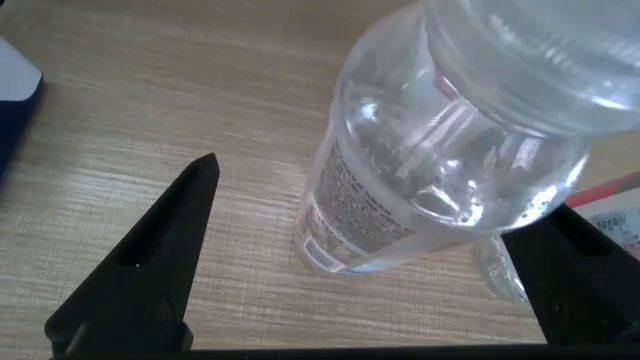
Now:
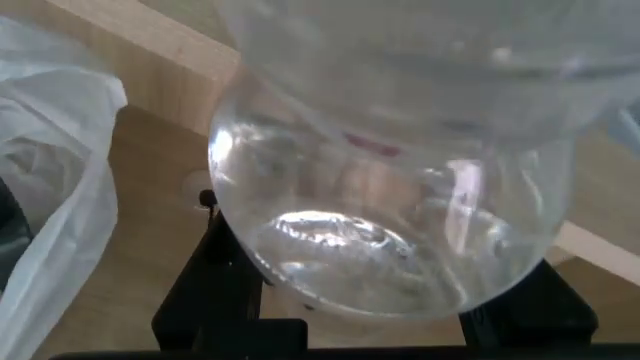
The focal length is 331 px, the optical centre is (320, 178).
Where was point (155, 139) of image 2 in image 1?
out of view
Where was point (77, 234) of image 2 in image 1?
out of view
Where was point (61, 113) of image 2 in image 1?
out of view
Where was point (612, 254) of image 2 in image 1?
out of view
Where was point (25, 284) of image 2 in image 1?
out of view
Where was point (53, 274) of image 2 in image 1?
out of view
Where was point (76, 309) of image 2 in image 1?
out of view
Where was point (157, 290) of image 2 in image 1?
out of view
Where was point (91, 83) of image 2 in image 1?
out of view
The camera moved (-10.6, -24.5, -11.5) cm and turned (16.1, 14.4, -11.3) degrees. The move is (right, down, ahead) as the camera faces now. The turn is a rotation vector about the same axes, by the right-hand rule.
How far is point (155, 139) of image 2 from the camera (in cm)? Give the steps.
In image 1: out of view, so can't triangulate
Estimated depth: about 42.2 cm
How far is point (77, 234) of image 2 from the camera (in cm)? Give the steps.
In image 1: out of view, so can't triangulate
Estimated depth: about 26.1 cm
